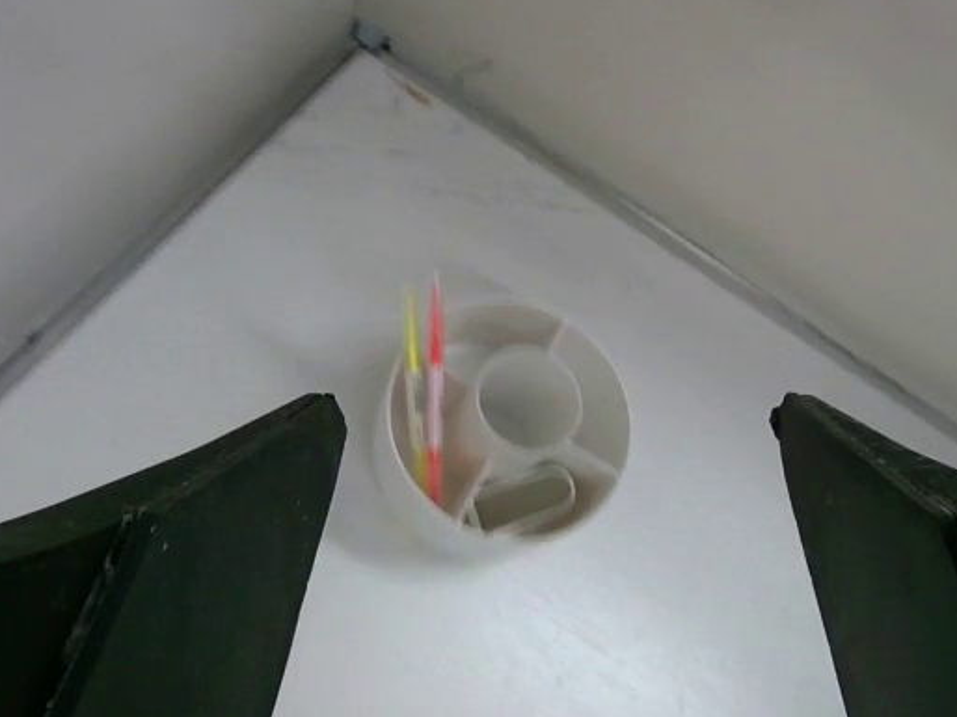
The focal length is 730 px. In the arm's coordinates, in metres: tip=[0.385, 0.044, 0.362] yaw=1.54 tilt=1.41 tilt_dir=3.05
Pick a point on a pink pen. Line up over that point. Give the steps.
Pink pen: pixel (436, 477)
Going straight down, the gripper lands at: (354, 621)
Gap right in the picture ~ 0.028 m
Gap up in the picture ~ 0.072 m
Picture right, in the arm's axes = (cos(yaw), sin(yaw)) = (cos(1.54), sin(1.54)) = (0.031, 1.000)
Picture up, in the arm's axes = (-sin(yaw), cos(yaw)) = (-1.000, 0.031)
Move = gap right * picture right + gap up * picture up = 0.028 * (0.031, 1.000) + 0.072 * (-1.000, 0.031) = (-0.071, 0.030) m
Target = tip + move = (0.385, 0.044) + (-0.071, 0.030) = (0.314, 0.074) m
Distance to move = sqrt((-0.071)**2 + 0.030**2) = 0.077 m
Already lined up (within 0.02 m)? 0.077 >= 0.02, so no
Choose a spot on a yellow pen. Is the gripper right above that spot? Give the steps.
Yellow pen: pixel (410, 304)
Going straight down, the gripper lands at: (354, 621)
Gap right in the picture ~ -0.006 m, ignoring height (the point only appears right of the landing spot because of the viewpoint)
Gap up in the picture ~ 0.152 m
Picture right, in the arm's axes = (cos(yaw), sin(yaw)) = (cos(1.54), sin(1.54)) = (0.031, 1.000)
Picture up, in the arm's axes = (-sin(yaw), cos(yaw)) = (-1.000, 0.031)
Move = gap right * picture right + gap up * picture up = -0.006 * (0.031, 1.000) + 0.152 * (-1.000, 0.031) = (-0.152, -0.001) m
Target = tip + move = (0.385, 0.044) + (-0.152, -0.001) = (0.233, 0.043) m
Distance to move = sqrt((-0.152)**2 + (-0.001)**2) = 0.152 m
Lined up (within 0.02 m)? 0.152 >= 0.02, so no
